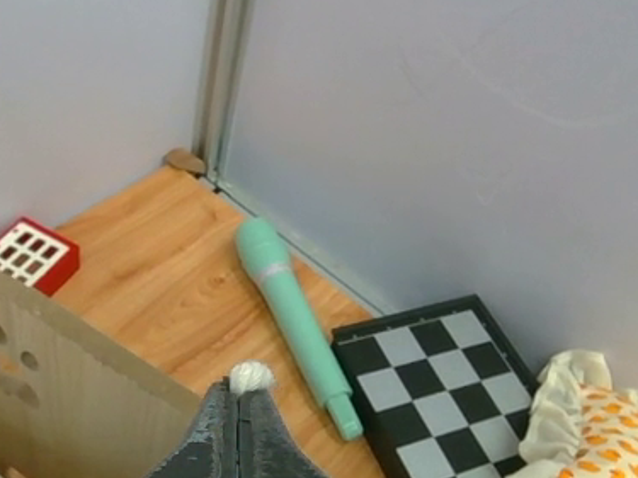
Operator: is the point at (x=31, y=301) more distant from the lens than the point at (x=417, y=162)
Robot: nope
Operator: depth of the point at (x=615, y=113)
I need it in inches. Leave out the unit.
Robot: 22.1
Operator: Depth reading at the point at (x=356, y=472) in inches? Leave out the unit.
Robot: 23.6
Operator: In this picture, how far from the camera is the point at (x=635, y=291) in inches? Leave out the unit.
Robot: 24.3
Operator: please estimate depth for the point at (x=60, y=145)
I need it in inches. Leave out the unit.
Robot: 25.8
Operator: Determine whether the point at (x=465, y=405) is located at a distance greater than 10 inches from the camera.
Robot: yep
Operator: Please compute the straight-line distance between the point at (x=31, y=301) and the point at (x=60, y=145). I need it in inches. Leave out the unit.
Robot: 14.0
